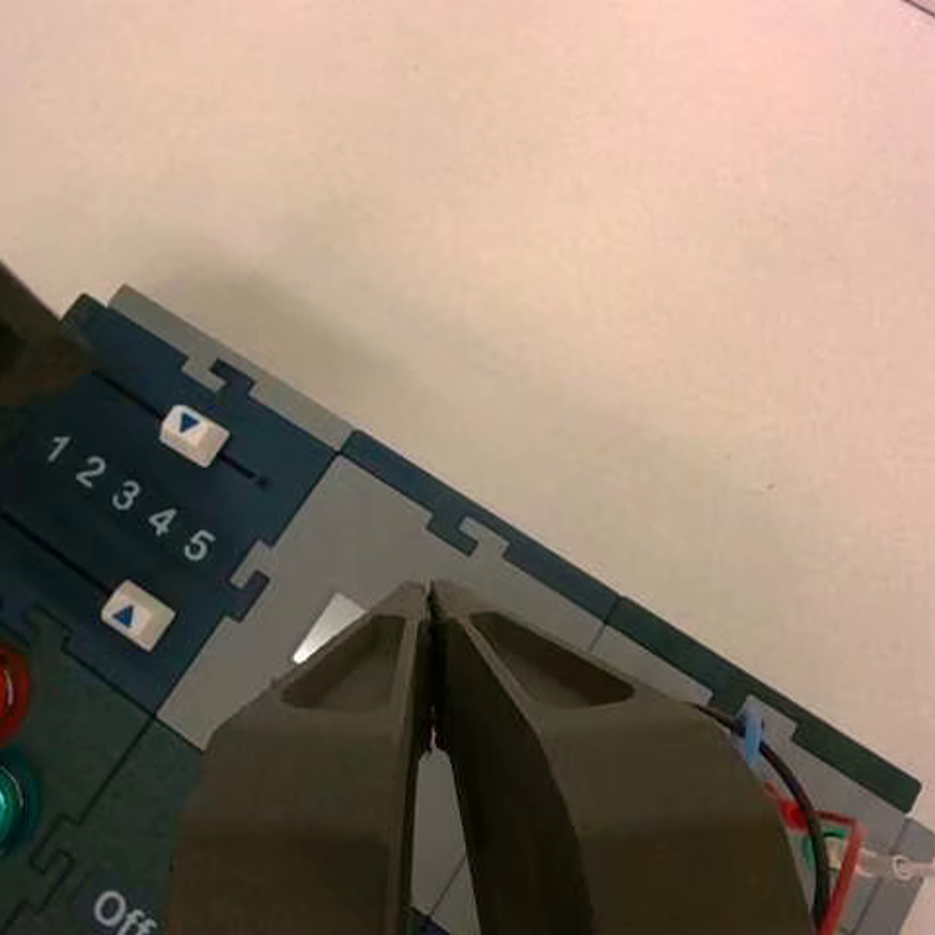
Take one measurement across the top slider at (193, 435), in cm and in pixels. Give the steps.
Real size ≈ 1.9 cm
Endpoints: (166, 417), (218, 451)
Apparent size = √((218 − 166)² + (451 − 417)²) = 62 px
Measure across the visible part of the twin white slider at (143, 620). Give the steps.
Real size ≈ 1.9 cm
Endpoints: (110, 597), (163, 634)
Apparent size = √((163 − 110)² + (634 − 597)²) = 65 px
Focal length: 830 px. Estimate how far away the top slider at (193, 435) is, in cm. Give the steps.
Distance from the camera = focal length × real size / apparent size = 830 × 1.9 / 62 = 25.4 cm
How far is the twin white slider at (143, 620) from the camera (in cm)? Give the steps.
Distance from the camera = focal length × real size / apparent size = 830 × 1.9 / 65 = 24.3 cm
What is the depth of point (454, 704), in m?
0.117
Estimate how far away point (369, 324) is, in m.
0.373
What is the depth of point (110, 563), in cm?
26.2
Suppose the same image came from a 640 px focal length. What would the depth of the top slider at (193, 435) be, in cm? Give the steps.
Distance from the camera = focal length × real size / apparent size = 640 × 1.9 / 62 = 19.6 cm
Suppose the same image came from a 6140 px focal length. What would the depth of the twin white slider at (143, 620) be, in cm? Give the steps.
Distance from the camera = focal length × real size / apparent size = 6140 × 1.9 / 65 = 179.5 cm
